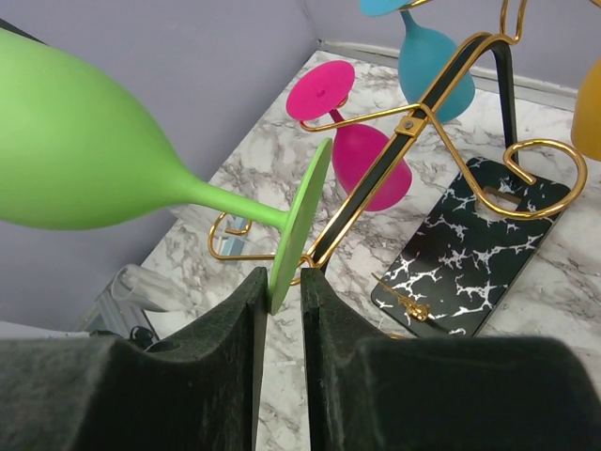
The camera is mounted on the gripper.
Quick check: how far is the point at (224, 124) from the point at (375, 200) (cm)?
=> 55.1 cm.
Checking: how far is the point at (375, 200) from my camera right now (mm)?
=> 440 mm.
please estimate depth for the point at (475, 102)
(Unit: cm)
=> 59.8 cm.
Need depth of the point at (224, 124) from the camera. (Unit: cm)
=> 87.2 cm.
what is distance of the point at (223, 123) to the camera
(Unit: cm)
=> 86.7 cm.
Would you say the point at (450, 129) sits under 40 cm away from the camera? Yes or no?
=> No.
